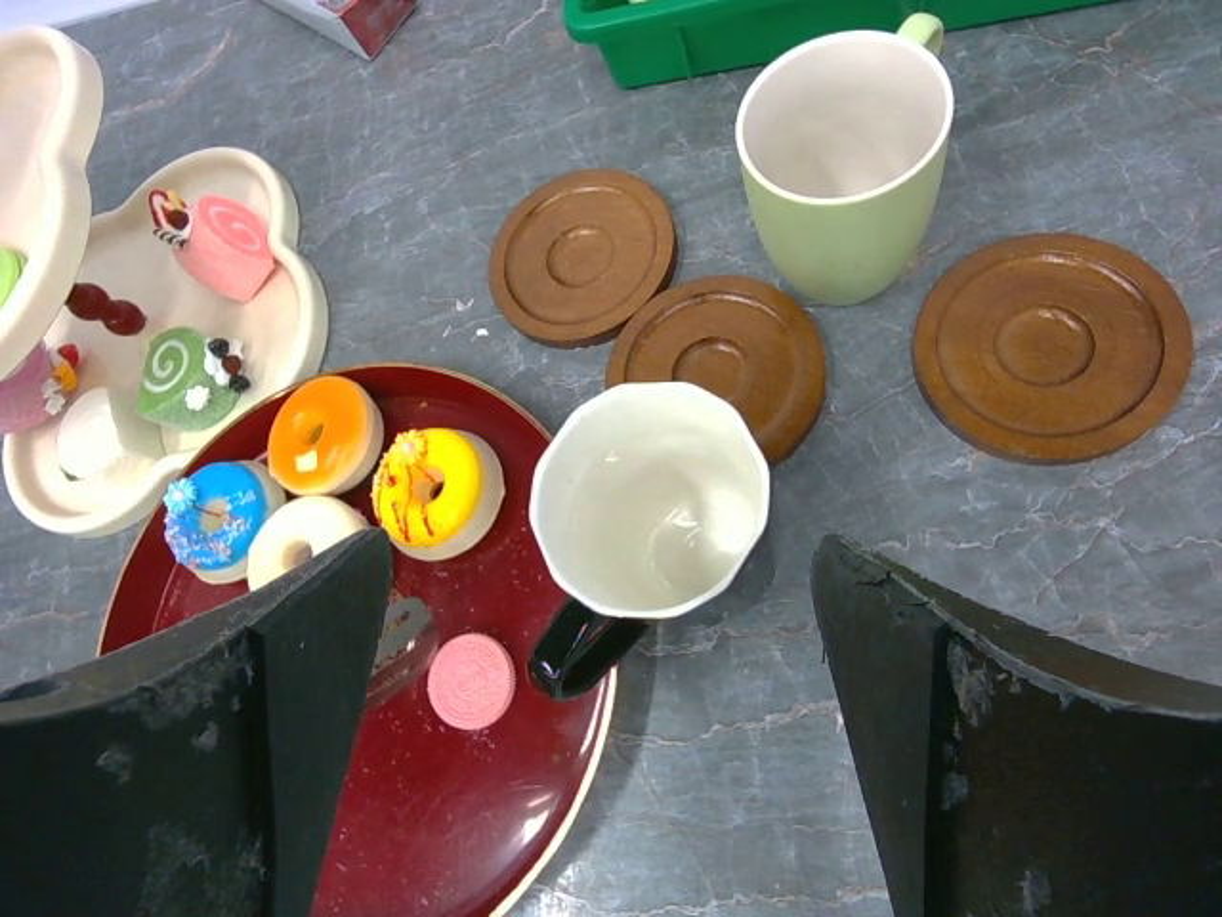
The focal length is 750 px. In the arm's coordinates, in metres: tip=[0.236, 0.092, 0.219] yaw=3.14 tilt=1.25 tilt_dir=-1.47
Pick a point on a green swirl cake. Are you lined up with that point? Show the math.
Green swirl cake: pixel (176, 375)
Going straight down, the gripper lands at: (693, 616)
Gap right in the picture: about -0.317 m
Gap up in the picture: about 0.168 m
Picture right, in the arm's axes = (cos(yaw), sin(yaw)) = (cos(3.14), sin(3.14)) = (-1.000, 0.002)
Picture up, in the arm's axes = (-sin(yaw), cos(yaw)) = (-0.002, -1.000)
Move = gap right * picture right + gap up * picture up = -0.317 * (-1.000, 0.002) + 0.168 * (-0.002, -1.000) = (0.317, -0.169) m
Target = tip + move = (0.236, 0.092) + (0.317, -0.169) = (0.553, -0.077) m
Length of the move = sqrt(0.317^2 + (-0.169)^2) = 0.359 m
Lined up (within 0.02 m)? 0.359 >= 0.02, so no
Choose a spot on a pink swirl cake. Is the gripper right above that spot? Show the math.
Pink swirl cake: pixel (233, 243)
Going straight down, the gripper lands at: (693, 616)
Gap right in the picture: about -0.293 m
Gap up in the picture: about 0.257 m
Picture right, in the arm's axes = (cos(yaw), sin(yaw)) = (cos(3.14), sin(3.14)) = (-1.000, 0.002)
Picture up, in the arm's axes = (-sin(yaw), cos(yaw)) = (-0.002, -1.000)
Move = gap right * picture right + gap up * picture up = -0.293 * (-1.000, 0.002) + 0.257 * (-0.002, -1.000) = (0.292, -0.258) m
Target = tip + move = (0.236, 0.092) + (0.292, -0.258) = (0.528, -0.166) m
Length of the move = sqrt(0.292^2 + (-0.258)^2) = 0.390 m
Lined up (within 0.02 m)? 0.390 >= 0.02, so no
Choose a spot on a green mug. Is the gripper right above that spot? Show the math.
Green mug: pixel (846, 153)
Going straight down, the gripper lands at: (693, 616)
Gap right in the picture: about 0.073 m
Gap up in the picture: about 0.219 m
Picture right, in the arm's axes = (cos(yaw), sin(yaw)) = (cos(3.14), sin(3.14)) = (-1.000, 0.002)
Picture up, in the arm's axes = (-sin(yaw), cos(yaw)) = (-0.002, -1.000)
Move = gap right * picture right + gap up * picture up = 0.073 * (-1.000, 0.002) + 0.219 * (-0.002, -1.000) = (-0.073, -0.219) m
Target = tip + move = (0.236, 0.092) + (-0.073, -0.219) = (0.163, -0.127) m
Length of the move = sqrt((-0.073)^2 + (-0.219)^2) = 0.231 m
Lined up (within 0.02 m)? 0.231 >= 0.02, so no
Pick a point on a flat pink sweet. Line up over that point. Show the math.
Flat pink sweet: pixel (472, 679)
Going straight down, the gripper lands at: (693, 616)
Gap right in the picture: about -0.129 m
Gap up in the picture: about -0.009 m
Picture right, in the arm's axes = (cos(yaw), sin(yaw)) = (cos(3.14), sin(3.14)) = (-1.000, 0.002)
Picture up, in the arm's axes = (-sin(yaw), cos(yaw)) = (-0.002, -1.000)
Move = gap right * picture right + gap up * picture up = -0.129 * (-1.000, 0.002) + (-0.009) * (-0.002, -1.000) = (0.129, 0.009) m
Target = tip + move = (0.236, 0.092) + (0.129, 0.009) = (0.365, 0.101) m
Length of the move = sqrt(0.129^2 + 0.009^2) = 0.129 m
Lined up before the move (within 0.02 m)? 0.129 >= 0.02, so no
